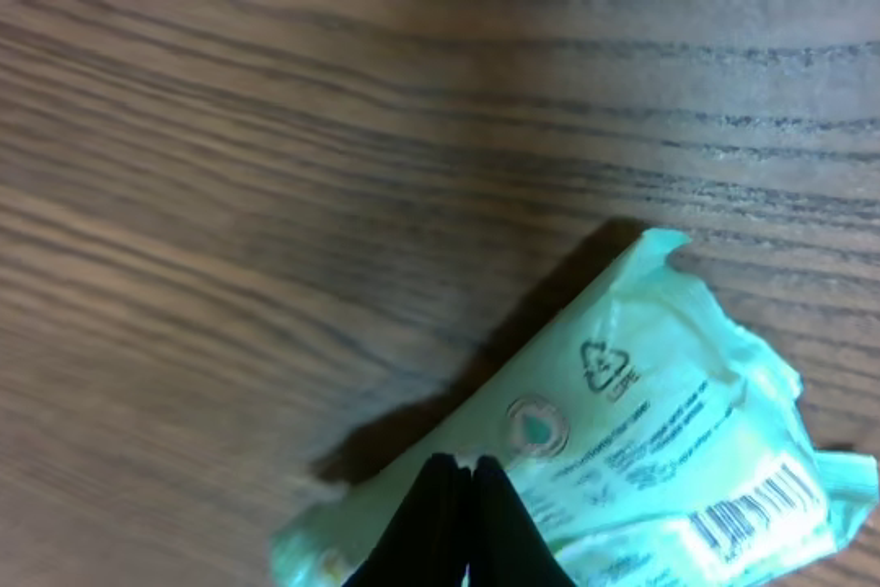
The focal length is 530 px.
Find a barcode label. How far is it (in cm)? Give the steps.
Position in the image: (730, 522)
Endpoints: (706, 542), (809, 479)
Apparent size = √((809 - 706)² + (542 - 479)²) = 121 px
Real size ≈ 2.4 cm
Distance from the camera = focal length · real size / apparent size = 530 · 2.4 / 121 = 10.5 cm
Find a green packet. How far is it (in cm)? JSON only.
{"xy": [638, 421], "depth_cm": 9.8}
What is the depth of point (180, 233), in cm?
13.3
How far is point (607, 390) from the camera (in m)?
0.098
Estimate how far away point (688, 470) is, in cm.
10.3
